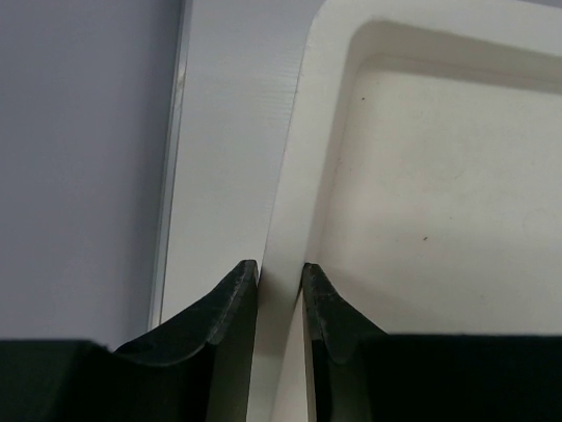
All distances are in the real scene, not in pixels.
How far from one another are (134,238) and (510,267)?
0.383 metres

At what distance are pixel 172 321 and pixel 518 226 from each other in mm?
143

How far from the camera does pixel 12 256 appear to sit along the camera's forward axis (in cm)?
30.8

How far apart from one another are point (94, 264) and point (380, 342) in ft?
1.351

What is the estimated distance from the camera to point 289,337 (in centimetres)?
14.8

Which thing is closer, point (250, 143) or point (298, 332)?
point (298, 332)

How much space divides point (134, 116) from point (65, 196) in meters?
0.116

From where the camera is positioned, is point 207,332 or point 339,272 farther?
point 339,272

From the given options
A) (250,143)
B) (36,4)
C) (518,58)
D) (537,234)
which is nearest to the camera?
(518,58)

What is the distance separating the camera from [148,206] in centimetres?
45.7

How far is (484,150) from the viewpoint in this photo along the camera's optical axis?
0.528 ft

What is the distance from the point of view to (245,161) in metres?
0.435

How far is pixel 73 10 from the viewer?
1.073ft

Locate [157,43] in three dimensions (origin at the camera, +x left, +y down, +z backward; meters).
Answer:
(0.130, -0.177, -0.438)

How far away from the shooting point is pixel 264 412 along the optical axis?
0.147m

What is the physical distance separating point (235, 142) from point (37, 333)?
25.2 cm

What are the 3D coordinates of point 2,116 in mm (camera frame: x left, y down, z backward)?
(189, -64, -282)

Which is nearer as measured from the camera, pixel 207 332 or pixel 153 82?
pixel 207 332

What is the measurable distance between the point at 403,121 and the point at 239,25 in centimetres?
32.1

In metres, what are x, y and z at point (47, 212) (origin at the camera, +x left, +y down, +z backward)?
(0.189, 0.001, -0.333)

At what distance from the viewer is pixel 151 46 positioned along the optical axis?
430mm

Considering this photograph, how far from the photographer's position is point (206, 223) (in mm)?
450

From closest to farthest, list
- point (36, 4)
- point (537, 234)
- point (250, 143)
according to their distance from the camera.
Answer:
point (537, 234)
point (36, 4)
point (250, 143)
